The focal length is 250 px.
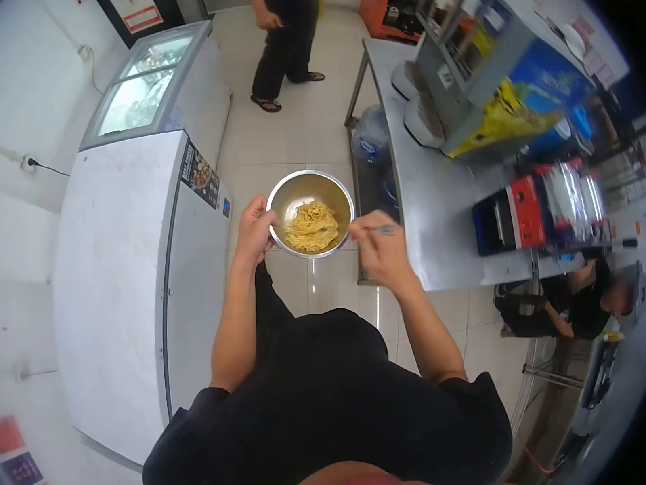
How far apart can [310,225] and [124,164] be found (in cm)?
81.0

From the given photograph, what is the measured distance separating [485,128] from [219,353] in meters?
0.944

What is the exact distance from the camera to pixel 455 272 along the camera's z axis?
2.686 feet

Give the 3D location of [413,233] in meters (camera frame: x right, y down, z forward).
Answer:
(0.313, -0.033, 0.816)

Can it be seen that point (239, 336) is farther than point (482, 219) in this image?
No

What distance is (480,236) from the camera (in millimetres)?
832

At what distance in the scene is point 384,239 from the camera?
0.359 m

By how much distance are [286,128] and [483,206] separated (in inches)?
60.33

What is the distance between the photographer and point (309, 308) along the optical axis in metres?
1.584

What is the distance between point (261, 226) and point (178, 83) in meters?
1.049

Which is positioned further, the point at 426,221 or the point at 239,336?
the point at 426,221

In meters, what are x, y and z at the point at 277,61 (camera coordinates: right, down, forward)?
(-0.295, -1.379, 1.503)

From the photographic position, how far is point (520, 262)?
0.863 m

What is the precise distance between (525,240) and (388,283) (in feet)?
1.901

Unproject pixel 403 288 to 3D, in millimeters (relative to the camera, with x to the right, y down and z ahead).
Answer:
(129, 71, 376)

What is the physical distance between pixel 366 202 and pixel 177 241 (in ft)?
3.721

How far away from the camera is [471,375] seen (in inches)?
72.06

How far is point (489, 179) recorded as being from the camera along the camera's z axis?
0.920m

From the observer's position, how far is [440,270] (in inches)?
31.96

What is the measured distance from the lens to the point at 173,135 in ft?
2.460
